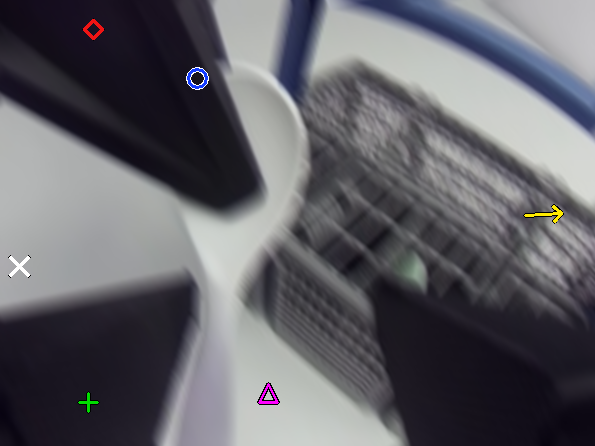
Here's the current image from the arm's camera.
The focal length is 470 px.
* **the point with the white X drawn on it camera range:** 12.6 in
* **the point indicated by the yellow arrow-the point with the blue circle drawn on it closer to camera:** the point with the blue circle drawn on it
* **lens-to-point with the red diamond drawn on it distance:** 2.6 in
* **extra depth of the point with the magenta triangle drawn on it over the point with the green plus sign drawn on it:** 8.8 in
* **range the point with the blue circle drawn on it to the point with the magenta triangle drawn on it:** 10.0 in
